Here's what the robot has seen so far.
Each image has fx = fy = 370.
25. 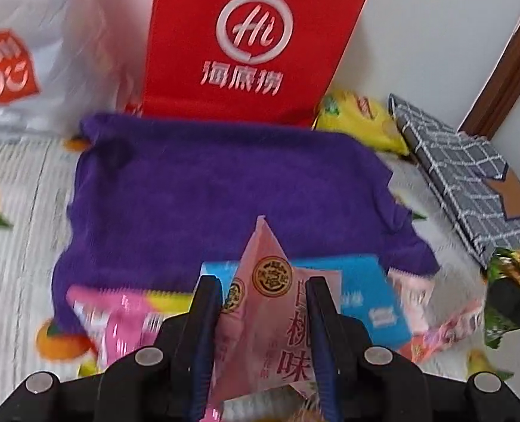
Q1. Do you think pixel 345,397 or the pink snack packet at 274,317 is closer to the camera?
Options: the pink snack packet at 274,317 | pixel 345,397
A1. pixel 345,397

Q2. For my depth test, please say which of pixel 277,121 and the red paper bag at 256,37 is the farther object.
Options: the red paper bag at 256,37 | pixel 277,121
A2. pixel 277,121

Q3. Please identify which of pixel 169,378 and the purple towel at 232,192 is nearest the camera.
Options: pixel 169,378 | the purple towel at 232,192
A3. pixel 169,378

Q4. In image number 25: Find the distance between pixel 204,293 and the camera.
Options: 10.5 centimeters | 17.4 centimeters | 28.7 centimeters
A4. 10.5 centimeters

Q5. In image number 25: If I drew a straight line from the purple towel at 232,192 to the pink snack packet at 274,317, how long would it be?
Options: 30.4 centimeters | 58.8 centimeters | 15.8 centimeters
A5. 30.4 centimeters

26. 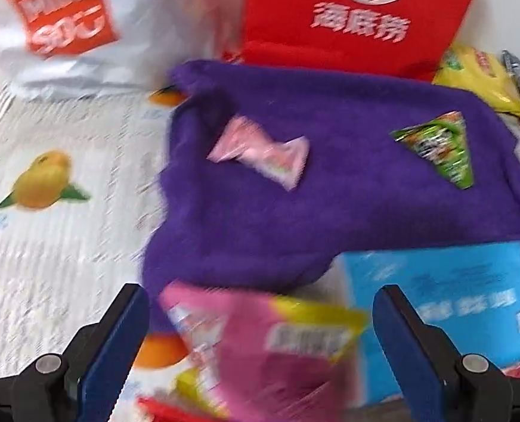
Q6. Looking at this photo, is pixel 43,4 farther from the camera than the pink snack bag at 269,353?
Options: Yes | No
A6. Yes

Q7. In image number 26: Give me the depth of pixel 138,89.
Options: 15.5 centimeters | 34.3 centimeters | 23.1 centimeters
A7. 34.3 centimeters

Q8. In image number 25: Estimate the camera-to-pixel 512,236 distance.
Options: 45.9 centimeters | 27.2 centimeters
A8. 45.9 centimeters

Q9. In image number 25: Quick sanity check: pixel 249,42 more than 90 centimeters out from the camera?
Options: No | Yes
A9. No

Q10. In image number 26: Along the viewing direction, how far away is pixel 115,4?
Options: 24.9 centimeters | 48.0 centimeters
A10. 24.9 centimeters

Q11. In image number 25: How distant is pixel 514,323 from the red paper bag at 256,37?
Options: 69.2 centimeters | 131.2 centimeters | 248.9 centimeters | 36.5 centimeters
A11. 36.5 centimeters

